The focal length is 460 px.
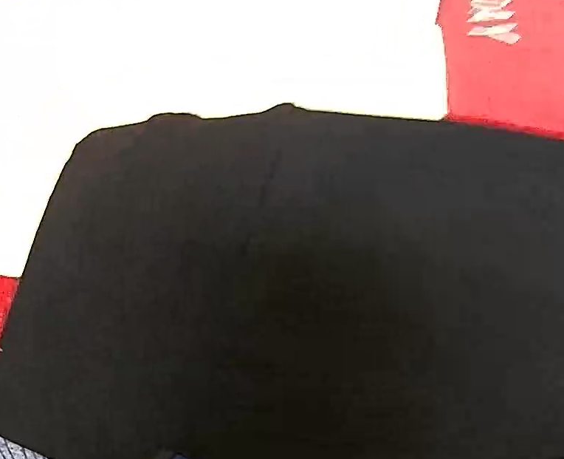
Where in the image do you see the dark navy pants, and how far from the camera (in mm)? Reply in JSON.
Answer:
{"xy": [413, 291], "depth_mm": 133}

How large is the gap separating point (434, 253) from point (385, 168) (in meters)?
0.038

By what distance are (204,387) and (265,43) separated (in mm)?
215

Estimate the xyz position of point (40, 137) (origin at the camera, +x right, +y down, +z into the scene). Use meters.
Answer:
(-0.142, -0.059, 0.238)

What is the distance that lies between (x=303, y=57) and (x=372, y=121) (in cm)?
10.6

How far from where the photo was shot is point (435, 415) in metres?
0.112

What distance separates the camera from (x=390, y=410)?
115mm

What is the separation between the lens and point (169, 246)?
0.159 metres

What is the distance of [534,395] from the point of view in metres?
0.108

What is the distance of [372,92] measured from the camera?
23.0cm

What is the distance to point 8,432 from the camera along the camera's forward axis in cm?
13.5

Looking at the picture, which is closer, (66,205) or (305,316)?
(305,316)

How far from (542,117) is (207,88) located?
0.583 feet

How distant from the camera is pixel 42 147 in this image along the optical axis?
0.232 metres

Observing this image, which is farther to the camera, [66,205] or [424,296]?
[66,205]

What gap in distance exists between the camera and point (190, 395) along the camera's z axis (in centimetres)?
12.8

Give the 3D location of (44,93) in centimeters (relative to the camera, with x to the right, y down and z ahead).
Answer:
(-16.1, -9.6, 26.8)

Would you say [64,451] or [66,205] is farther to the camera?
[66,205]
